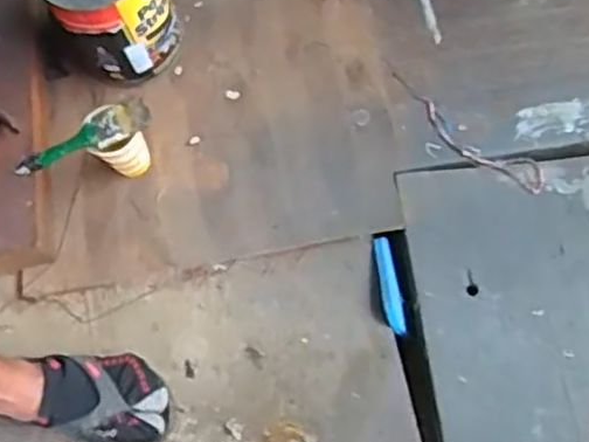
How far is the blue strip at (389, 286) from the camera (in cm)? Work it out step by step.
Edge pixels: (377, 236), (398, 337)
Actual span across the view ≈ 14.5 cm
Apparent span = sqrt((398 - 377)^2 + (337 - 236)^2) = 103 px
Focal length ≈ 760 px
Distance from the camera = focal length * actual span / apparent span = 760 * 14.5 / 103 = 107.0 cm
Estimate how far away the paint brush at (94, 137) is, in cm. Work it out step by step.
Edge pixels: (20, 162), (150, 166)
Actual span across the view ≈ 18.0 cm
Apparent span = sqrt((150 - 20)^2 + (166 - 162)^2) = 130 px
Distance from the camera = focal length * actual span / apparent span = 760 * 18.0 / 130 = 105.2 cm
